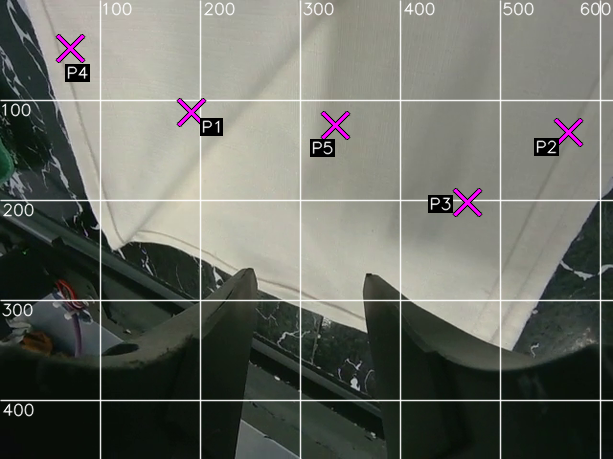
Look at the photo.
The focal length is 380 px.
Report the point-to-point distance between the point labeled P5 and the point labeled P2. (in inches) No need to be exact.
3 in
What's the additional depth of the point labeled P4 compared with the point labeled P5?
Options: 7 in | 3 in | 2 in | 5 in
2 in
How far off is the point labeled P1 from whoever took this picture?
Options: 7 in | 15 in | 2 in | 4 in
7 in
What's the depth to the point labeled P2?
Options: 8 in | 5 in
5 in
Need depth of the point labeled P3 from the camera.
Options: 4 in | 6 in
6 in
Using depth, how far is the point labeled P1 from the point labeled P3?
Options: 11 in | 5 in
5 in
